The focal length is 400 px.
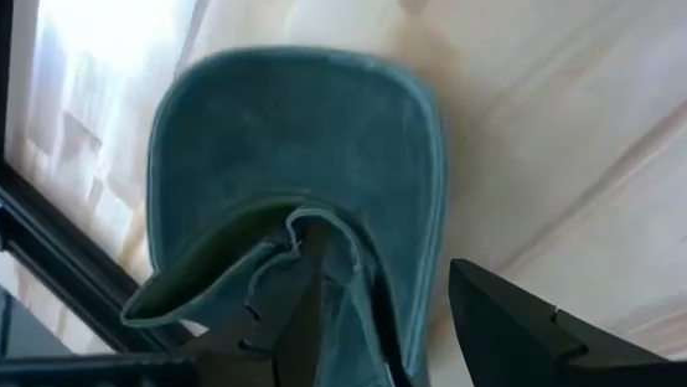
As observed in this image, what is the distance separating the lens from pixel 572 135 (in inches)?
6.71

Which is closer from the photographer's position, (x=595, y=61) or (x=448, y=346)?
(x=595, y=61)

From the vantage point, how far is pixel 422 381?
18.6 cm

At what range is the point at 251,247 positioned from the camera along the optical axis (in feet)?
0.753

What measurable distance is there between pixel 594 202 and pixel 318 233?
5.35 inches

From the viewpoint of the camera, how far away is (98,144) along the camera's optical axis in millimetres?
303

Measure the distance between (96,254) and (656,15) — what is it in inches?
16.03

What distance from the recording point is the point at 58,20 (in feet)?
0.897

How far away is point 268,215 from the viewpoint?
0.737 ft

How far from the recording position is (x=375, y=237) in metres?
0.198

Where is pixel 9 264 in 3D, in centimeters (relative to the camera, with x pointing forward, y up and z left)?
(43.3, -7.7, 35.8)

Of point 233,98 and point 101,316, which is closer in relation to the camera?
point 233,98

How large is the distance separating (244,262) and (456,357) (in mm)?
139

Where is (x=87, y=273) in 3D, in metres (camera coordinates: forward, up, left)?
(0.346, -0.069, 0.220)

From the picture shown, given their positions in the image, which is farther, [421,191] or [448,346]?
[448,346]

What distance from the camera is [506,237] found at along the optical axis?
198mm

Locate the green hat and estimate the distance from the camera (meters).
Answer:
(295, 151), 0.214 meters

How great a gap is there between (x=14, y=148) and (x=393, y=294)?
35.7cm
